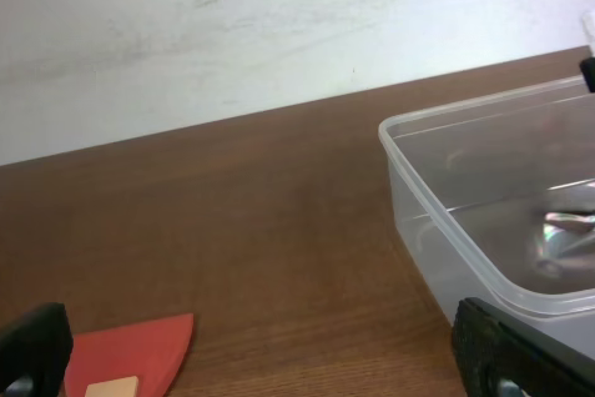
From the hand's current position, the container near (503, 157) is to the right.
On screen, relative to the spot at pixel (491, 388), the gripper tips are higher.
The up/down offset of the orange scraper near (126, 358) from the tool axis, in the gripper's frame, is 16.4 centimeters down.
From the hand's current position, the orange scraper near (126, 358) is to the left.
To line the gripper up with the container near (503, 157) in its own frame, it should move 19.6 centimeters right and 5.8 centimeters down.
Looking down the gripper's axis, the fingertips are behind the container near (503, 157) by 23.4 centimeters.
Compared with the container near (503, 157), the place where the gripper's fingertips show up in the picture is lower.
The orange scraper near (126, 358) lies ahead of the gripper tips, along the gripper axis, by 12.6 centimeters.
